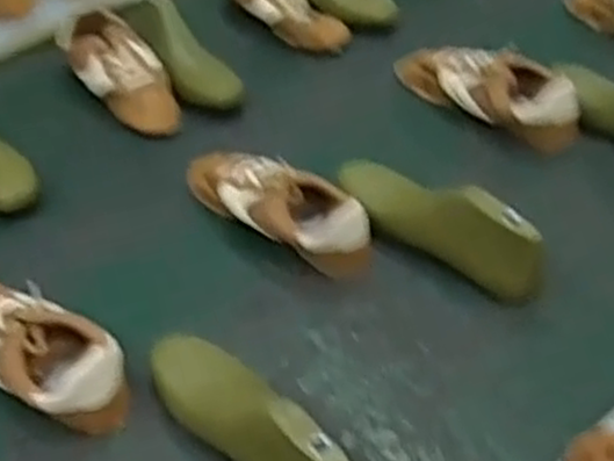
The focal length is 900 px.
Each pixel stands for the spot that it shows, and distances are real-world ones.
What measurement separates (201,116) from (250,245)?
21.2 cm

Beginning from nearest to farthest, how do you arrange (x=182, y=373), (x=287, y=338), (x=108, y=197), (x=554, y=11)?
(x=182, y=373)
(x=287, y=338)
(x=108, y=197)
(x=554, y=11)

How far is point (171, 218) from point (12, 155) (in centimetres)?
19.0

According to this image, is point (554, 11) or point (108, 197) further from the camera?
point (554, 11)

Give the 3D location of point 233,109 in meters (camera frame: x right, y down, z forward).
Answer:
(-0.089, -0.147, 1.089)

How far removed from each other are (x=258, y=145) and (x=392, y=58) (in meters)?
0.242

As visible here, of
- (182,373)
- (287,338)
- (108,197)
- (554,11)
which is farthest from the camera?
(554,11)

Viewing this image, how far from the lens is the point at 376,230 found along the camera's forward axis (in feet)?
2.899

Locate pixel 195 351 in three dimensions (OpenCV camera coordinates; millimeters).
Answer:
(-92, 99, 734)

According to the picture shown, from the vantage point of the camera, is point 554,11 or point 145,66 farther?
point 554,11

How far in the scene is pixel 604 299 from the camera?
0.814m

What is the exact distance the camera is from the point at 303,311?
853 millimetres

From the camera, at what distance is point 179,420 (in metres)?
0.748

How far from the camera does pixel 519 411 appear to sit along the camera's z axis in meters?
0.751

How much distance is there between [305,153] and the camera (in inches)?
40.47

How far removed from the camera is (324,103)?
1.104m

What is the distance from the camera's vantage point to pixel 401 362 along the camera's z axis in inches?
31.51

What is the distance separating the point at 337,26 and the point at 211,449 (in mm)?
635

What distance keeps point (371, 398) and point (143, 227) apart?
34.9 centimetres

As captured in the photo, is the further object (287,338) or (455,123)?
(455,123)

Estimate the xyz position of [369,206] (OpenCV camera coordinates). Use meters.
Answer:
(0.061, -0.024, 0.883)

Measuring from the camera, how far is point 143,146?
1036 millimetres

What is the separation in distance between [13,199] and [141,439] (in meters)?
0.348
